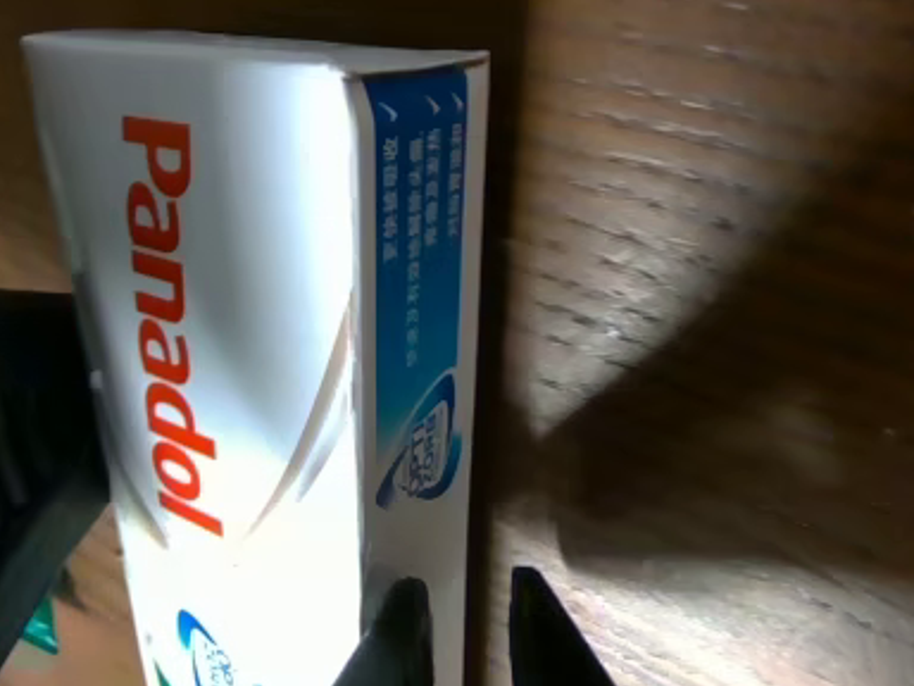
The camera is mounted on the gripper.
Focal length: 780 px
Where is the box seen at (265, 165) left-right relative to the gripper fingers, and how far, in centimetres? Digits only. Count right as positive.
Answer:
-1.6
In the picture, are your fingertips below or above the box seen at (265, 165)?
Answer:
below
